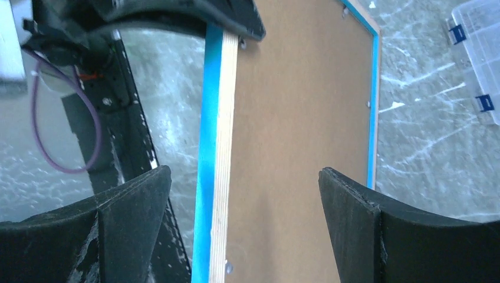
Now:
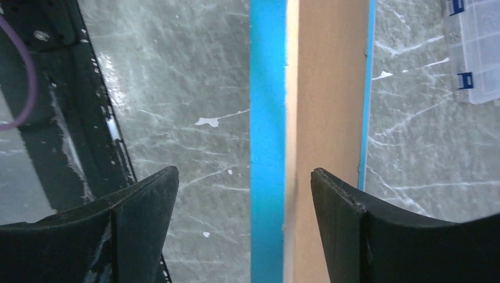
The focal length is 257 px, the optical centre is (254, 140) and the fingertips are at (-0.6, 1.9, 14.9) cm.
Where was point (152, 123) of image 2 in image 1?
[185, 163]
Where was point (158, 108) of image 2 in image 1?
[190, 150]
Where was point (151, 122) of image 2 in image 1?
[185, 162]
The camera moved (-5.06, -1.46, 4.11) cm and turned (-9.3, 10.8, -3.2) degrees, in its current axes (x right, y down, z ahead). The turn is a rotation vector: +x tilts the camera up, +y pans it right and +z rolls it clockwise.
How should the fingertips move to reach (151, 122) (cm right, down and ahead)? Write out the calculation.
Same point in image 1: (185, 162)
Lens distortion: small
Without the rotation = (185, 162) rotated by (9.3, -10.8, 3.2) degrees = (129, 115)
Shift in x = 129 - 151 = -22 px
Pixels from centre = 129 - 254 = -125 px
Depth = (focal length * move right - pixels from centre * move ahead) / shift = (257 * (-5.06) - (-125) * 4.11) / (-22) = (-1300.42 - (-513.75)) / (-22) = -786.67 / (-22) = 35.8 cm
Right of the camera ≈ -14.5 cm
Down from the camera ≈ -2.5 cm
From the fingertips = (right, down, depth) - fingertips = (-14.5, -2.5, 35.8) - (-0.6, 1.9, 14.9) = (-13.9, -4.4, 20.9) cm
Between the fingers? no
